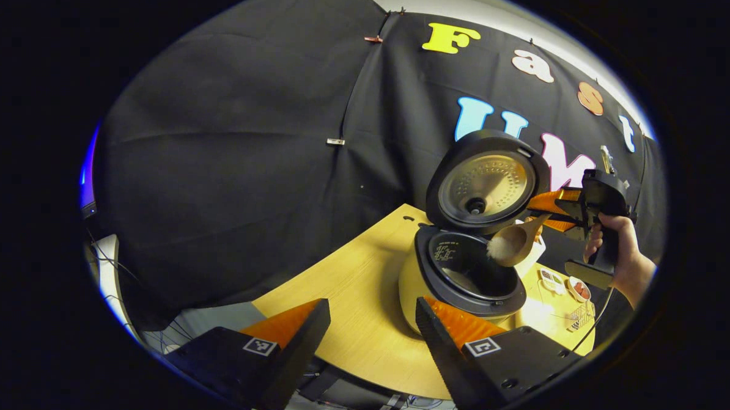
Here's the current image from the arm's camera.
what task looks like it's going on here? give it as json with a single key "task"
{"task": "using a scoop at an open rice cooker"}
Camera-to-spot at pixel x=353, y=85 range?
~82.8 centimetres
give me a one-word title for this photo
cooking
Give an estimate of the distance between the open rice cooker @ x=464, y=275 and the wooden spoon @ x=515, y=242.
~18.2 centimetres
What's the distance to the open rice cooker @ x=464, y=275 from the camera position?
~41.2 centimetres
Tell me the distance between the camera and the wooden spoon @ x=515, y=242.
~28.2 centimetres
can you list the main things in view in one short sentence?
there's an open rice cooker on a wooden table, a scoop held by a hand-held gripper, colorful letters on a black curtain, and another gripper's jaws up close.
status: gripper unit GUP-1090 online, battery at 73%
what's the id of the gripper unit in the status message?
GUP-1090
